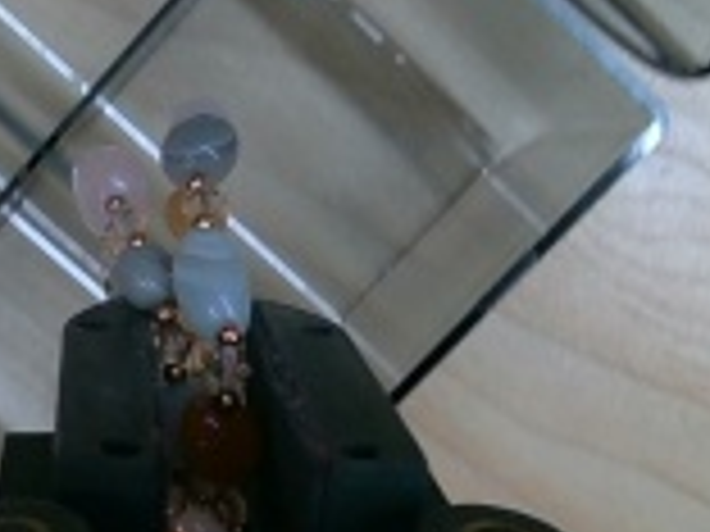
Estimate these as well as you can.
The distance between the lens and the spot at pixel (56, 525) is 70 millimeters.
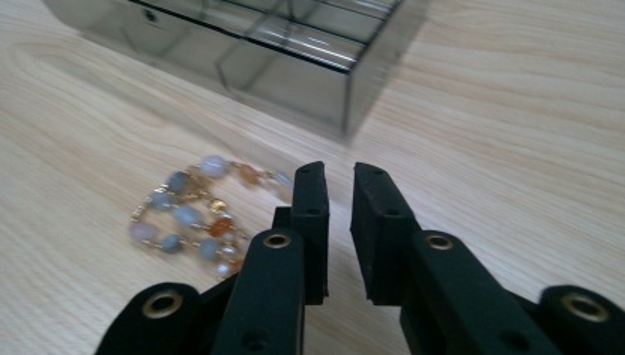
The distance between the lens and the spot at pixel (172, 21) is 130 millimeters.
